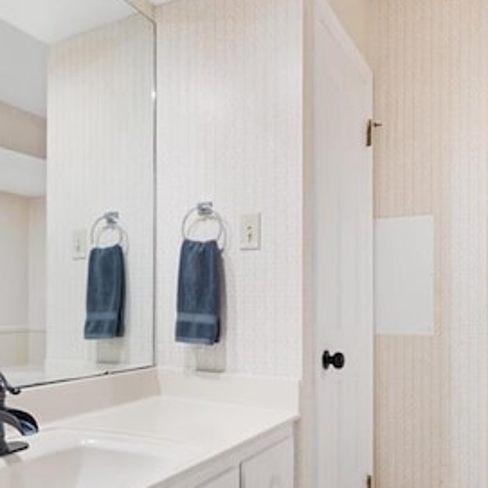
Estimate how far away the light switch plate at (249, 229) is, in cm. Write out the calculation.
Opposite edges: (250, 213), (250, 250)
Physical size ≈ 12.1 cm
Size in the image = 250 − 213 = 37 px
Focal length ≈ 540 px
Distance = focal length × physical size ÷ size in the image = 540 × 12.1 ÷ 37 = 176.6 cm
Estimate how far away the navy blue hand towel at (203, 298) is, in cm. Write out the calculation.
Opposite edges: (202, 241), (197, 345)
Physical size ≈ 34.1 cm
Size in the image = √((202 − 197)² + (345 − 241)²) = 104 px
Distance = focal length × physical size ÷ size in the image = 540 × 34.1 ÷ 104 = 177.1 cm
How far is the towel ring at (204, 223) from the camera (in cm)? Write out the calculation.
Opposite edges: (197, 202), (224, 251)
Physical size ≈ 18.8 cm
Size in the image = √((224 − 197)² + (251 − 202)²) = 56 px
Distance = focal length × physical size ÷ size in the image = 540 × 18.8 ÷ 56 = 181.3 cm
